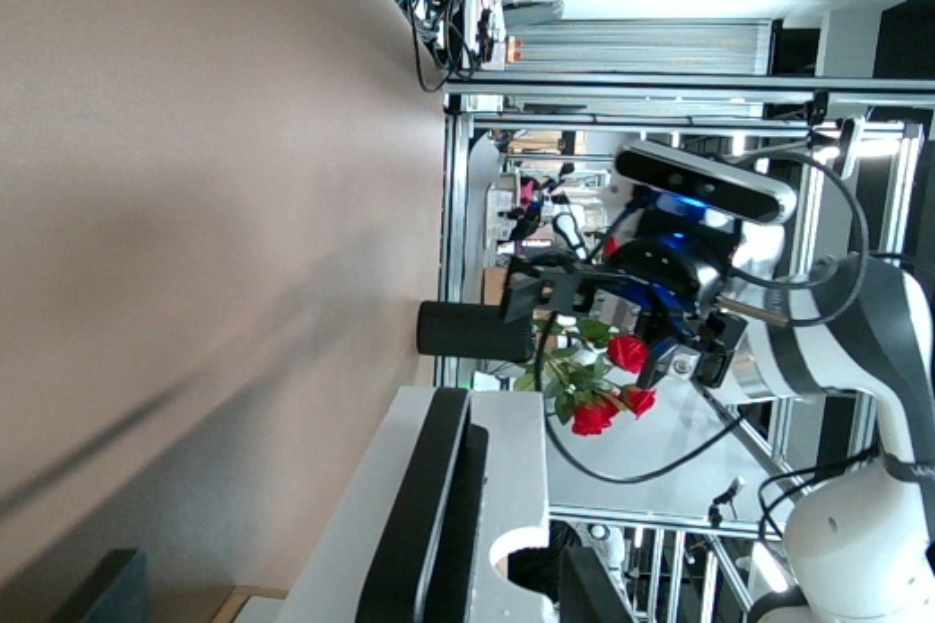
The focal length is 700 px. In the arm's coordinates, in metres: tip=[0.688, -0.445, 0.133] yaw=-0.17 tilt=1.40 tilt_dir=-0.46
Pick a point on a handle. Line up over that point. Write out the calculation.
Handle: pixel (413, 580)
Spot straight below the gripper: (356, 561)
Error right in the picture ≈ -0.003 m
Error up in the picture ≈ -0.001 m
Picture right, in the arm's axes = (cos(yaw), sin(yaw)) = (cos(-0.17), sin(-0.17)) = (0.986, -0.169)
Picture up, in the arm's axes = (-sin(yaw), cos(yaw)) = (0.169, 0.986)
Move = error right × picture right + error up × picture up = -0.003 × (0.986, -0.169) + (-0.001) × (0.169, 0.986) = (-0.003, 0.000) m
Target = tip + move = (0.688, -0.445) + (-0.003, 0.000) = (0.685, -0.445) m
Distance to move = √((-0.003)² + 0.000²) = 0.003 m
Lined up to begin with (within 0.02 m)? 0.003 < 0.02, so yes
